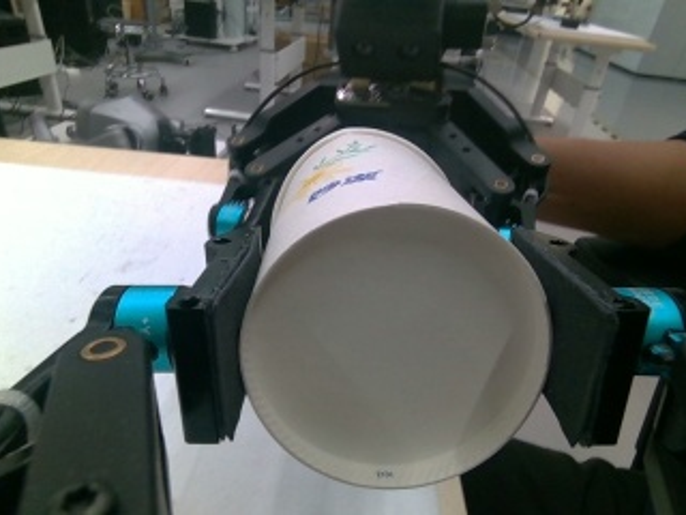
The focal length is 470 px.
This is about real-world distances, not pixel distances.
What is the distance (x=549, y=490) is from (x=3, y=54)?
8.351ft

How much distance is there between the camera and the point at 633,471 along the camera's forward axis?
36.7 cm

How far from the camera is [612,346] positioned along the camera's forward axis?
7.2cm

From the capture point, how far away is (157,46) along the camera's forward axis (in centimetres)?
427.4

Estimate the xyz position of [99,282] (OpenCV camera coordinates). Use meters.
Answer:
(-0.174, 0.018, 0.331)

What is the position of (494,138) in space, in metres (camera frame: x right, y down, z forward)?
(0.061, -0.048, 0.189)

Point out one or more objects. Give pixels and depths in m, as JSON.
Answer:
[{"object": "cup", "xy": [393, 355], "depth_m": 0.080}]

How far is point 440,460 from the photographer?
3.30 inches

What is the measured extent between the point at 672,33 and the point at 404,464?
18.697ft

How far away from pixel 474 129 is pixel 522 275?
136 mm

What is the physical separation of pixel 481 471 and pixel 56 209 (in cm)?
42.0

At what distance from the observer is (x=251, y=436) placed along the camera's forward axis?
9.37 inches

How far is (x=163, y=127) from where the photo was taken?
1875 mm

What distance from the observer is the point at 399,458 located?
84 millimetres

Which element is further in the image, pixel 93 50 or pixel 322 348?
pixel 93 50

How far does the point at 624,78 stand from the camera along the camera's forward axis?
192.69 inches

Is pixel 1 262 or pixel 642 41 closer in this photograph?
pixel 1 262

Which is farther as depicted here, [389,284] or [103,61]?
[103,61]
